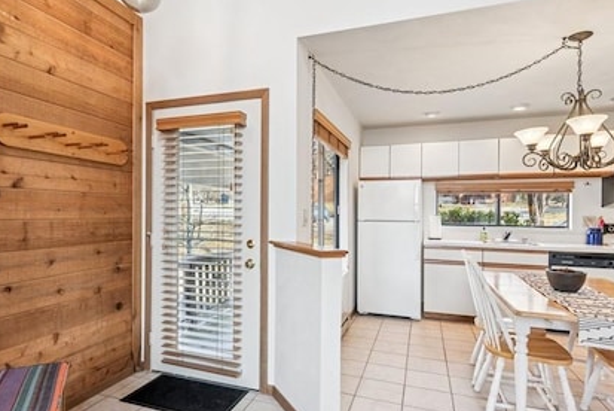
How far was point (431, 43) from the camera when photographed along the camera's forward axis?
2909 mm

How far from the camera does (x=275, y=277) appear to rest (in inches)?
106

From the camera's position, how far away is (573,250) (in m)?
4.45

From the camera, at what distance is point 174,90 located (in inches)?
115

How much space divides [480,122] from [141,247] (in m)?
4.54

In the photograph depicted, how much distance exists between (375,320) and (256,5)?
365cm

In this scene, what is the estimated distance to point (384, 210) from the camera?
486cm

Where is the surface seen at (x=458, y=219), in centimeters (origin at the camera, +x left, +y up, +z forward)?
(-200, -19, 537)

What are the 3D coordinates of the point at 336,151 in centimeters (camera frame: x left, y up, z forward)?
(-29, 58, 416)

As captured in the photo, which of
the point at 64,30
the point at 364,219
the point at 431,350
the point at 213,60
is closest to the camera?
the point at 64,30

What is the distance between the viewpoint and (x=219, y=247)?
9.26 ft

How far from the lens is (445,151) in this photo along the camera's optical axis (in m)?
5.03

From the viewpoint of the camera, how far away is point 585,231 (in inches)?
197

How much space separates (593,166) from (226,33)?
2.87 metres

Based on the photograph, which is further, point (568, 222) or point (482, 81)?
point (568, 222)

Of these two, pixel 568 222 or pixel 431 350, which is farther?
pixel 568 222

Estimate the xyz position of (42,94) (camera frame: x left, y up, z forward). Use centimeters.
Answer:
(160, 67, 217)

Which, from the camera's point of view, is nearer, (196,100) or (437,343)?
(196,100)

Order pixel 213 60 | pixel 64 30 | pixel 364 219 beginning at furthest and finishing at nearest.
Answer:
pixel 364 219 > pixel 213 60 > pixel 64 30

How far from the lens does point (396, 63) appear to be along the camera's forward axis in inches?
128

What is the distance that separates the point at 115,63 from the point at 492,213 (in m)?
4.75

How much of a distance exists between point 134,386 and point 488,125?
5.05 m

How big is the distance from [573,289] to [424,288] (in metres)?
2.13
